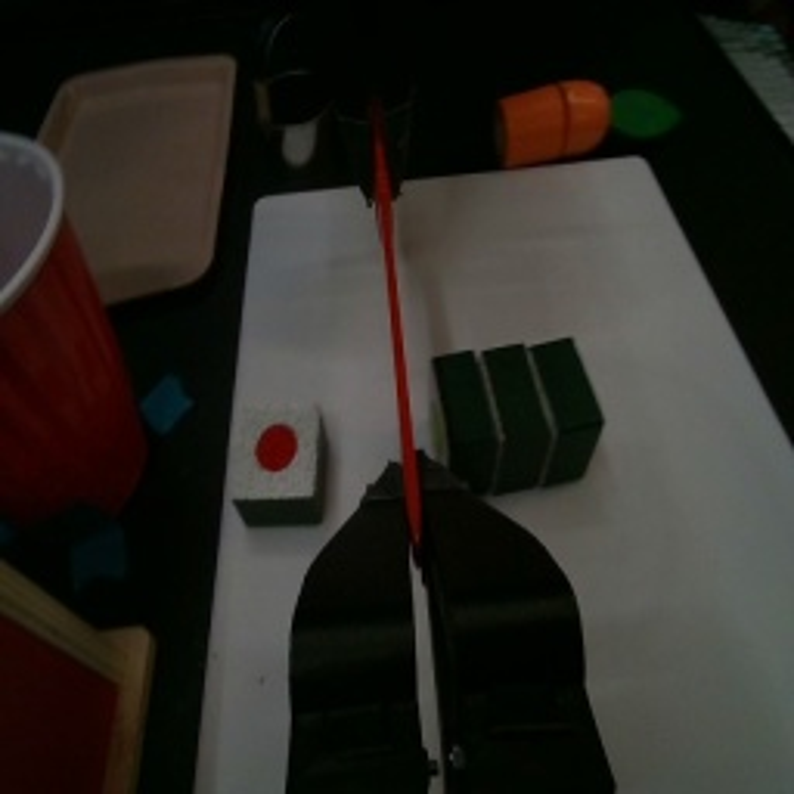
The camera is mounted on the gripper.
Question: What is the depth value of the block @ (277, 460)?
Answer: roughly 20.3 cm

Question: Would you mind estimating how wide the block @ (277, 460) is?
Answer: roughly 4.0 cm

